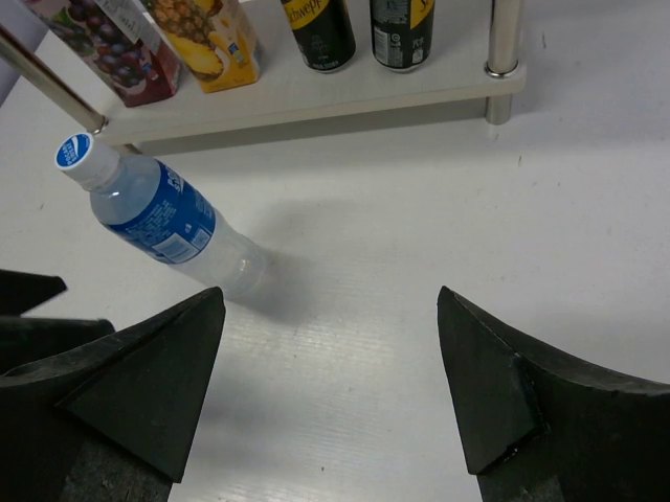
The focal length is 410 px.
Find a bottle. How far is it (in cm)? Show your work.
Pixel: (142, 201)
Opposite edges: (138, 248), (182, 178)
Apparent size = √((182 - 138)² + (248 - 178)²) = 83 px
Real size ≈ 6.1 cm
Depth = focal length · real size / apparent size = 410 · 6.1 / 83 = 30.1 cm
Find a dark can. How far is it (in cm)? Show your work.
Pixel: (319, 21)
Opposite edges: (296, 39), (350, 21)
Apparent size = √((350 - 296)² + (39 - 21)²) = 57 px
Real size ≈ 5.4 cm
Depth = focal length · real size / apparent size = 410 · 5.4 / 57 = 38.8 cm
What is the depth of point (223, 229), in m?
0.35
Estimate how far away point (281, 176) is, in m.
0.47
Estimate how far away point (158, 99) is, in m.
0.48
